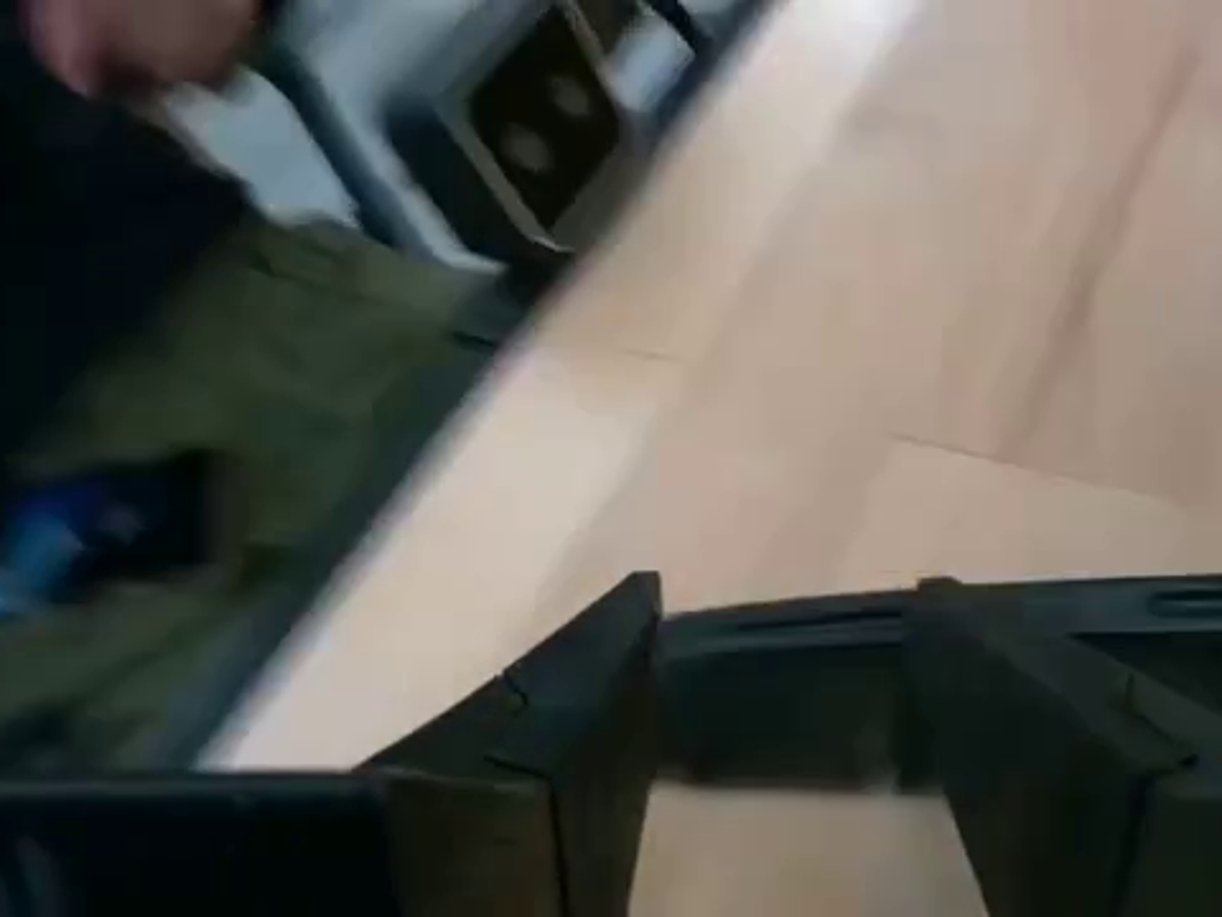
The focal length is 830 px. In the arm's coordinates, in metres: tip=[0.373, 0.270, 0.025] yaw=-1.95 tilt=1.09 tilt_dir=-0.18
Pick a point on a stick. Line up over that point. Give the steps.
Stick: pixel (1207, 668)
Spot straight below the gripper: (803, 644)
Error right in the picture: about 0.050 m
Error up in the picture: about -0.010 m
Picture right, in the arm's axes = (cos(yaw), sin(yaw)) = (cos(-1.95), sin(-1.95)) = (-0.370, -0.929)
Picture up, in the arm's axes = (-sin(yaw), cos(yaw)) = (0.929, -0.370)
Move = error right * picture right + error up * picture up = 0.050 * (-0.370, -0.929) + (-0.010) * (0.929, -0.370) = (-0.028, -0.043) m
Goal = tip + move = (0.373, 0.270) + (-0.028, -0.043) = (0.345, 0.227) m
Distance to move = sqrt((-0.028)^2 + (-0.043)^2) = 0.051 m
Lined up before moving (within 0.02 m)? 0.051 >= 0.02, so no
